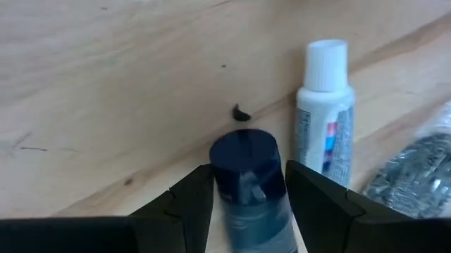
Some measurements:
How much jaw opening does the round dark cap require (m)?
0.028 m
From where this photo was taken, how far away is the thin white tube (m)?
0.099 m
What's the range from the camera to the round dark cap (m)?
0.095 m
